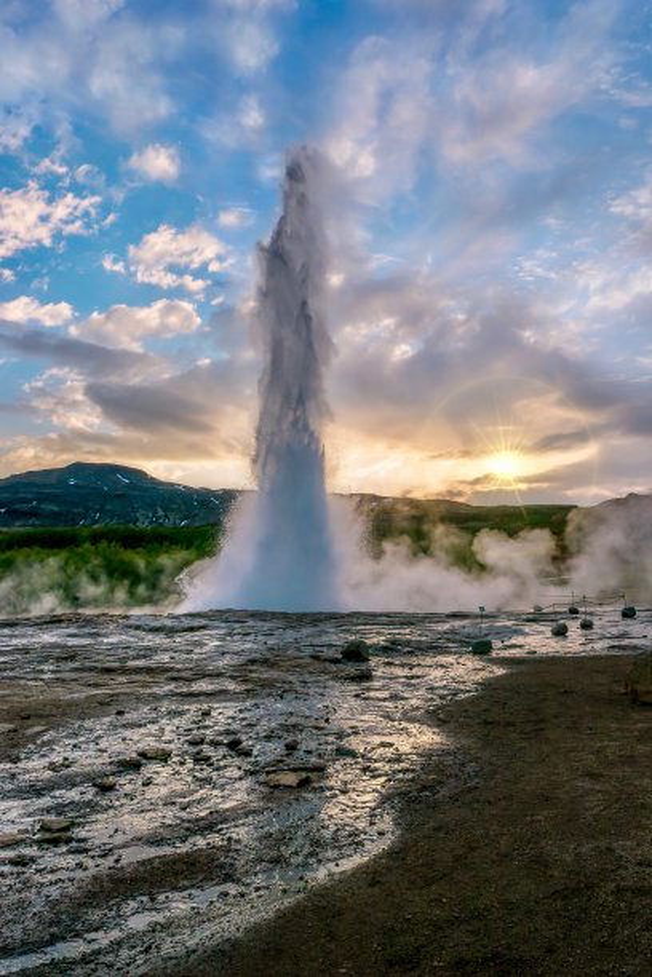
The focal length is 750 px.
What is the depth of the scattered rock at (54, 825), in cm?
645.7
